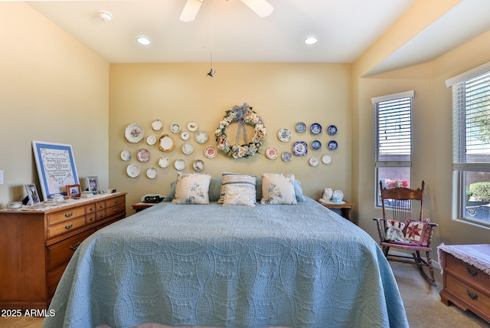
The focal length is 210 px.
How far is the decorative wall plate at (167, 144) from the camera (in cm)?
319.5
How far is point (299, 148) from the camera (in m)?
3.178
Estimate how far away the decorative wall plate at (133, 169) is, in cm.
321.7
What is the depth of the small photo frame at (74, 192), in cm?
234.0
